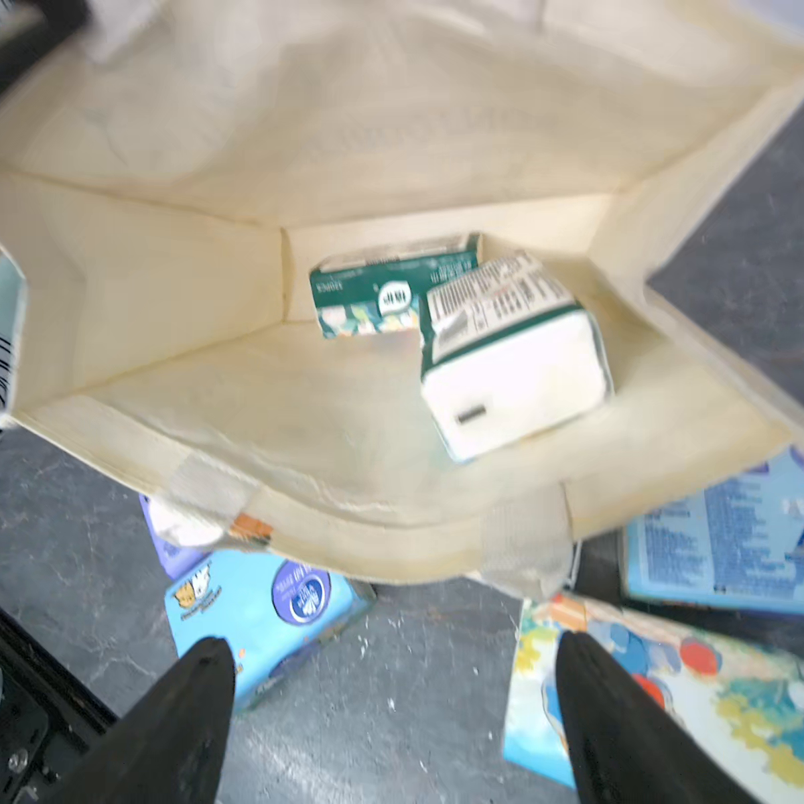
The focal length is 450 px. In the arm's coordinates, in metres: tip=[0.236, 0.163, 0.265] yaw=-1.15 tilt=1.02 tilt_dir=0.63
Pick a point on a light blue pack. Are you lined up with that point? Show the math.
Light blue pack: at (802, 540)
Where the gripper would land if it went straight down: (509, 670)
Gap right in the picture ≈ 0.160 m
Gap up in the picture ≈ 0.056 m
Picture right, in the arm's axes = (cos(yaw), sin(yaw)) = (cos(-1.15), sin(-1.15)) = (0.408, -0.913)
Picture up, in the arm's axes = (-sin(yaw), cos(yaw)) = (0.913, 0.408)
Move = gap right · picture right + gap up · picture up = 0.160 · (0.408, -0.913) + 0.056 · (0.913, 0.408) = (0.116, -0.123) m
Goal = tip + move = (0.236, 0.163) + (0.116, -0.123) = (0.352, 0.040) m
Distance to move = √(0.116² + (-0.123)²) = 0.169 m
Lined up (within 0.02 m)? 0.169 ≥ 0.02, so no
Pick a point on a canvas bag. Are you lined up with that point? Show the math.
Canvas bag: at (136, 174)
Where the gripper would land if it went straight down: (509, 670)
Gap right in the picture ≈ -0.162 m
Gap up in the picture ≈ 0.233 m
Picture right, in the arm's axes = (cos(yaw), sin(yaw)) = (cos(-1.15), sin(-1.15)) = (0.408, -0.913)
Picture up, in the arm's axes = (-sin(yaw), cos(yaw)) = (0.913, 0.408)
Move = gap right · picture right + gap up · picture up = -0.162 · (0.408, -0.913) + 0.233 · (0.913, 0.408) = (0.147, 0.243) m
Goal = tip + move = (0.236, 0.163) + (0.147, 0.243) = (0.383, 0.406) m
Distance to move = √(0.147² + 0.243²) = 0.284 m
Lined up (within 0.02 m)? 0.284 ≥ 0.02, so no
